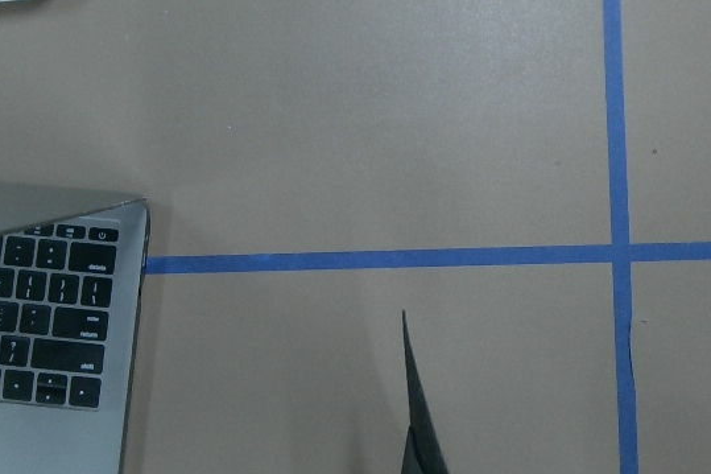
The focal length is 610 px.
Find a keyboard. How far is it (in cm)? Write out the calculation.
Location: (33, 287)
Endpoints: (21, 402), (37, 226)
Apparent span = √((37 − 21)² + (402 − 226)²) = 177 px
Physical span ≈ 10.0 cm
Depth = focal length × physical span / apparent span = 610 × 10.0 / 177 = 34.5 cm
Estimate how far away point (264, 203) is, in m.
0.350
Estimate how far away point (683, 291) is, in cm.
33.6
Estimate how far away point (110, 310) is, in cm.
34.3
